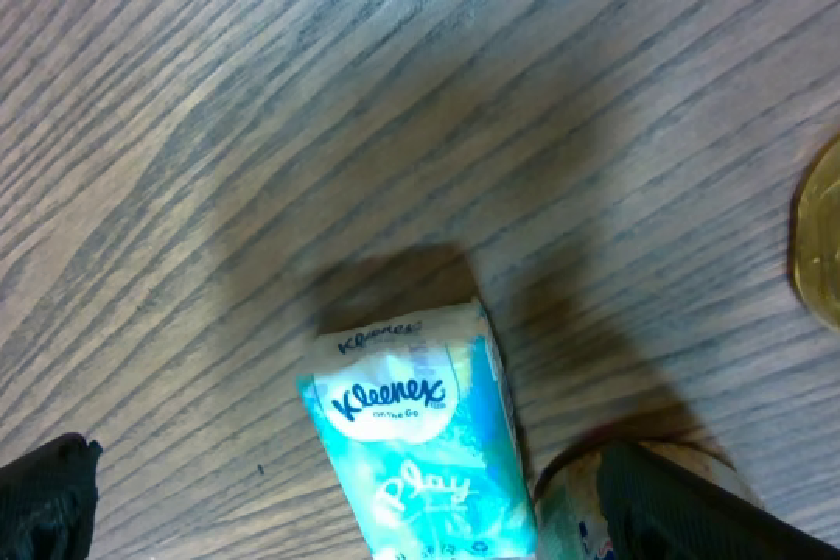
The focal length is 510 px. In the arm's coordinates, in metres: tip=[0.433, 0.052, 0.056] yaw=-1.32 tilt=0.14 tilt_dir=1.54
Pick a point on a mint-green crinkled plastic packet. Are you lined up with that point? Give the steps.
Mint-green crinkled plastic packet: pixel (403, 383)
Going straight down, the gripper lands at: (379, 359)
Gap right in the picture ≈ 0.007 m
Gap up in the picture ≈ -0.005 m
Picture right, in the arm's axes = (cos(yaw), sin(yaw)) = (cos(-1.32), sin(-1.32)) = (0.248, -0.969)
Picture up, in the arm's axes = (-sin(yaw), cos(yaw)) = (0.969, 0.248)
Move = gap right × picture right + gap up × picture up = 0.007 × (0.248, -0.969) + (-0.005) × (0.969, 0.248) = (-0.003, -0.008) m
New position = tip + move = (0.433, 0.052) + (-0.003, -0.008) = (0.430, 0.044) m
Length of the move = √((-0.003)² + (-0.008)²) = 0.009 m
Lined up (within 0.02 m)? 0.009 < 0.02, so yes
